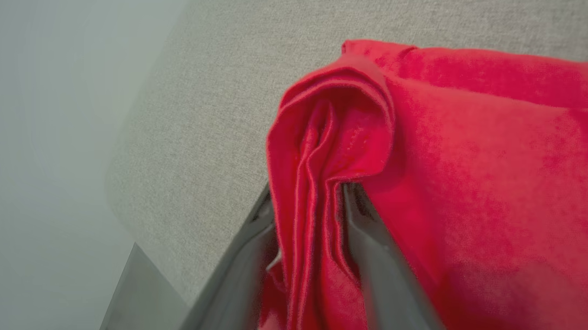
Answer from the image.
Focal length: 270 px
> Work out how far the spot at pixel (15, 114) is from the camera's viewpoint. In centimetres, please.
approx. 46.1 cm
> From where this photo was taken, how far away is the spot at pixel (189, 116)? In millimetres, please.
approx. 298 mm
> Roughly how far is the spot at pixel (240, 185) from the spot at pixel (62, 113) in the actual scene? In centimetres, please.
approx. 55.0 cm
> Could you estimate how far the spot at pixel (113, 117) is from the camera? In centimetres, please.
approx. 58.9 cm
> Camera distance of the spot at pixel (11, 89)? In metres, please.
approx. 0.446 m
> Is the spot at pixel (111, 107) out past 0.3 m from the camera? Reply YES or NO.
YES
